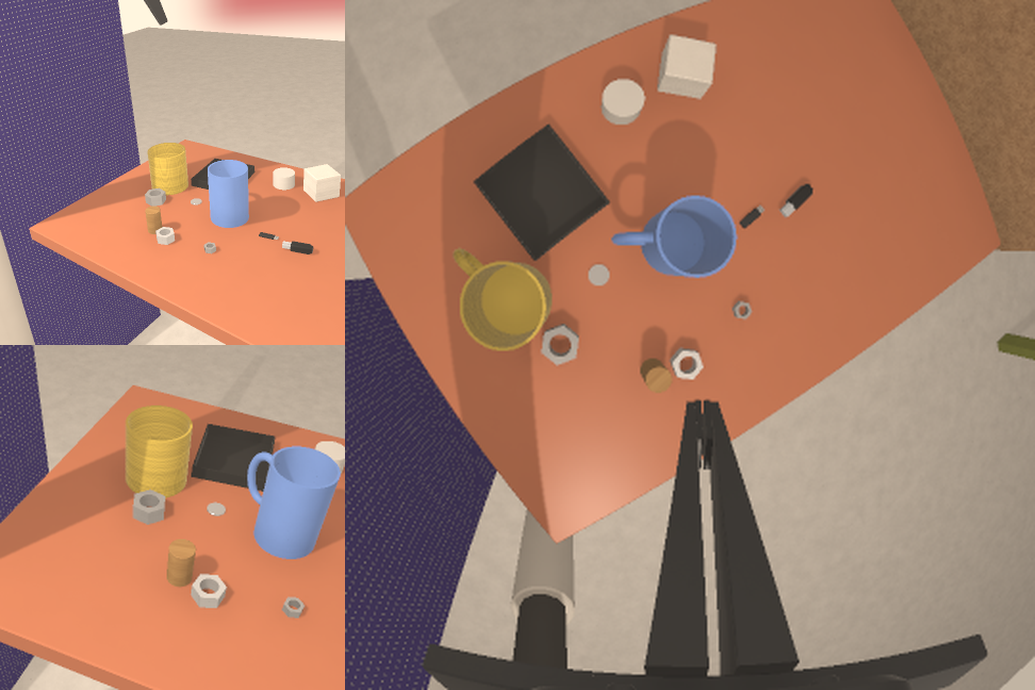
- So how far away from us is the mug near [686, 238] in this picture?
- approx. 50.9 cm
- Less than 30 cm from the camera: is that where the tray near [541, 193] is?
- no
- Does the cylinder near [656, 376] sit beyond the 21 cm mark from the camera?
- yes
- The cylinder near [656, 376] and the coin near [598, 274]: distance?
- approx. 13.0 cm
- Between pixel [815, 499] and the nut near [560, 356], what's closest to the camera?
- the nut near [560, 356]
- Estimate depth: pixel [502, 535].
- approx. 129.4 cm
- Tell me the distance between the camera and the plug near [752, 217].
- approx. 52.2 cm
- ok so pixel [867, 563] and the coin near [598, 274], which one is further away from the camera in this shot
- pixel [867, 563]
